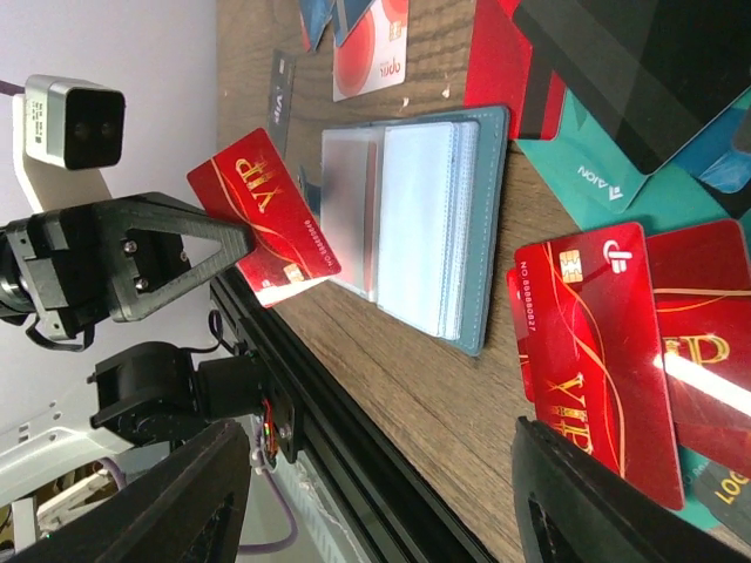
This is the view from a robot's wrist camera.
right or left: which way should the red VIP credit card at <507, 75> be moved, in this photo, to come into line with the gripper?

left

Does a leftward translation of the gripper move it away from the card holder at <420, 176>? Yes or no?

yes

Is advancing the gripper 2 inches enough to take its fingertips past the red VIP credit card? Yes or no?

no

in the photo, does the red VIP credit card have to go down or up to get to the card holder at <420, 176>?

down

